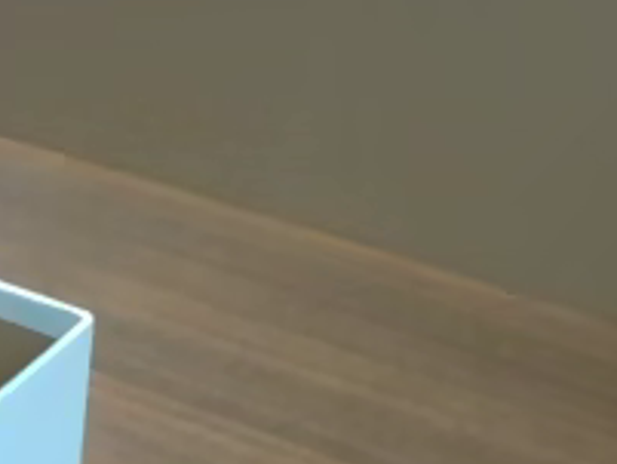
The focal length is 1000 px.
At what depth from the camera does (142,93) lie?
661mm

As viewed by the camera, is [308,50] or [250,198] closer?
[308,50]

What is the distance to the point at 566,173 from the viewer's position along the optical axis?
0.589 m

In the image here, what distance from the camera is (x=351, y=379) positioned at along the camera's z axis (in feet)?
1.638

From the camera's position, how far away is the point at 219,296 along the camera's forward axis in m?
0.553

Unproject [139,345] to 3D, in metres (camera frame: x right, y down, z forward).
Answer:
(-0.083, 0.056, 0.491)

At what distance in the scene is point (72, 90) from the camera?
677mm

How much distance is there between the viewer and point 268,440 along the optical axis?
0.440 metres

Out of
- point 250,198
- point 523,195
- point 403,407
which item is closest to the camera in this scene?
point 403,407

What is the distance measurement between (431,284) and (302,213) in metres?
0.100

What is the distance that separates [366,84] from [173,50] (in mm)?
129

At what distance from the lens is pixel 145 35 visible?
25.38 inches

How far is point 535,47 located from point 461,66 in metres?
0.043

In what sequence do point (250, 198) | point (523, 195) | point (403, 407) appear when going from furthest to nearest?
1. point (250, 198)
2. point (523, 195)
3. point (403, 407)

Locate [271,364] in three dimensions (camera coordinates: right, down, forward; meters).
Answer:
(-0.018, 0.066, 0.498)

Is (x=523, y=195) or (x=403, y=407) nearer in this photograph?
(x=403, y=407)

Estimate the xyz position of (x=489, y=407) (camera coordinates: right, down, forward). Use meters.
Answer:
(0.091, 0.088, 0.498)

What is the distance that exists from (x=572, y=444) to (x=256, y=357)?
0.161 meters

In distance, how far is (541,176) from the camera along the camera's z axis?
594 millimetres

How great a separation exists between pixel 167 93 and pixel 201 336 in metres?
0.207

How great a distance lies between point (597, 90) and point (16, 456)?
402mm

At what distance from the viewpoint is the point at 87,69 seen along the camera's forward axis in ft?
2.188
